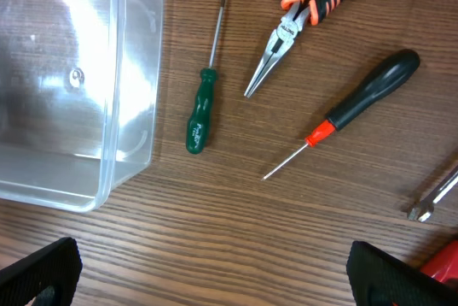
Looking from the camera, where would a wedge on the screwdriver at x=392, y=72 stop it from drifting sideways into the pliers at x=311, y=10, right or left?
Left

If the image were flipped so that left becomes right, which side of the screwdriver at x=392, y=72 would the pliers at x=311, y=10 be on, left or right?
Right

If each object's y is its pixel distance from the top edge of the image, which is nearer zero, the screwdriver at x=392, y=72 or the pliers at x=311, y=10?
The pliers

